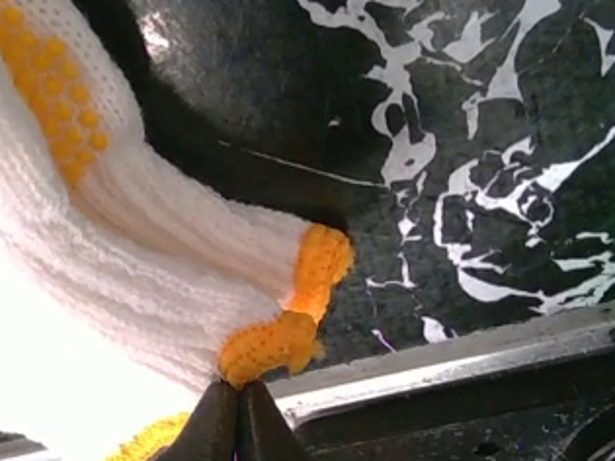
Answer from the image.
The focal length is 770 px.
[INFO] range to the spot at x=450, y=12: 4.9 in
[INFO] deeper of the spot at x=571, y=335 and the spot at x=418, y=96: The spot at x=571, y=335
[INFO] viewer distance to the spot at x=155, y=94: 5.2 in
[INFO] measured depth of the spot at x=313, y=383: 7.4 in
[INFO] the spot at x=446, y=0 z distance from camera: 4.8 in
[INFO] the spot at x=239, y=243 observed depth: 5.6 in
